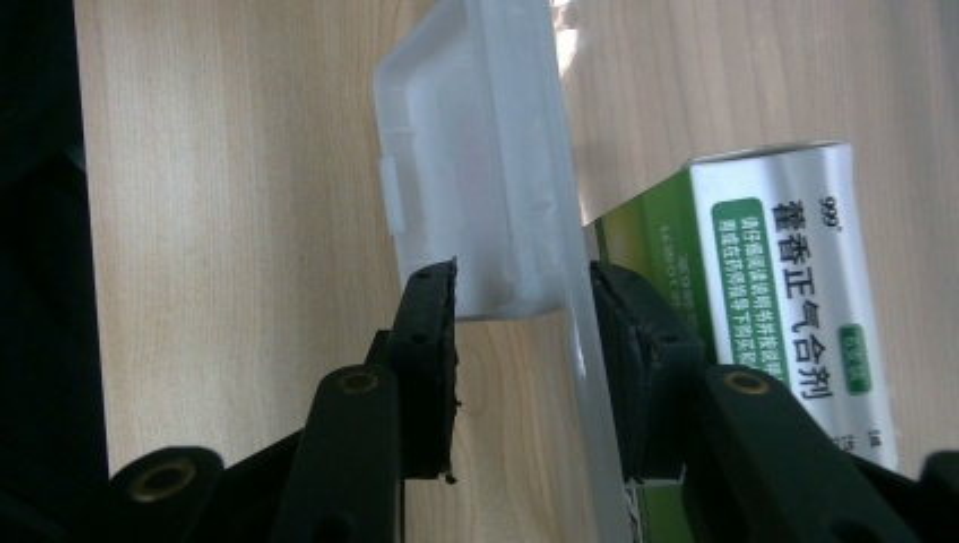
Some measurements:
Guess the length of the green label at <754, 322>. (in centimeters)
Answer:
2.9
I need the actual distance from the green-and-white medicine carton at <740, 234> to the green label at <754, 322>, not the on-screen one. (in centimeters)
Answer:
1.5
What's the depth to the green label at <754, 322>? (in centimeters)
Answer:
8.5
